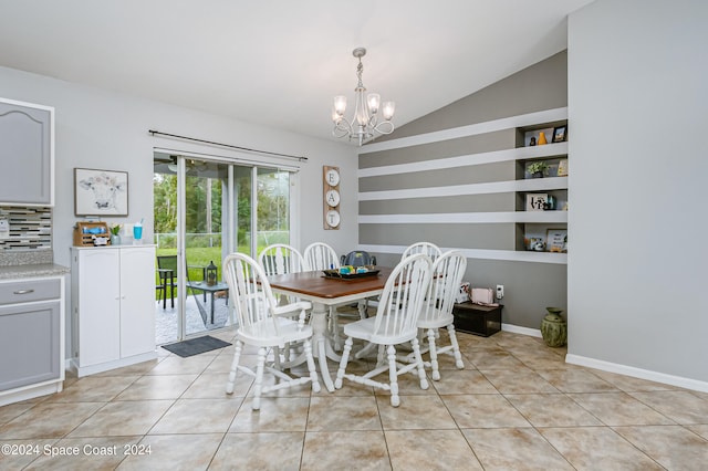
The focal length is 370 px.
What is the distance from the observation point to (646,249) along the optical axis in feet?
9.60

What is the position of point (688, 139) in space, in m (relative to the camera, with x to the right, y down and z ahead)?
(2.47, -0.71, 2.76)

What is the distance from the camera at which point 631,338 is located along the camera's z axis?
3.00 meters

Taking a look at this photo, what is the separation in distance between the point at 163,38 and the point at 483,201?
356 cm

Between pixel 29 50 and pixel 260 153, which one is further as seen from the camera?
pixel 260 153

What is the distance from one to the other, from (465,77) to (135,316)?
4.09 meters

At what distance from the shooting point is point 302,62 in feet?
11.3

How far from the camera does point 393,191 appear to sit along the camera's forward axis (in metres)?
5.34

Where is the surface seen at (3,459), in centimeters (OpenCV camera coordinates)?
(-179, 114, 191)

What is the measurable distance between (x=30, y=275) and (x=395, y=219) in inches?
156

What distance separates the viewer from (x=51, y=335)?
2.63 metres

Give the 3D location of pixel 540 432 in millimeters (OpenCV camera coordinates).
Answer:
(1071, 1134, 2150)

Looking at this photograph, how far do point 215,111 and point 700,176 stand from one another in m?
4.31

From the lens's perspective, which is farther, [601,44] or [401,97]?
[401,97]

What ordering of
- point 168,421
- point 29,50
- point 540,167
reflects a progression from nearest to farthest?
point 168,421
point 29,50
point 540,167

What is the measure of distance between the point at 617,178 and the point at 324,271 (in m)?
2.55

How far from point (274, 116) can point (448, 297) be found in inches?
113

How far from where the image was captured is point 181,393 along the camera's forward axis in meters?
2.69

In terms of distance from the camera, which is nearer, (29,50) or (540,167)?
(29,50)

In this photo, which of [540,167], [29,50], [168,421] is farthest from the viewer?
[540,167]

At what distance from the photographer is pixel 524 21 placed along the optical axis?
3.30 m

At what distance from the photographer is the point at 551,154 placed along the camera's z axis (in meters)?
3.94

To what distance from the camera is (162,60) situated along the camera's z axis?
122 inches
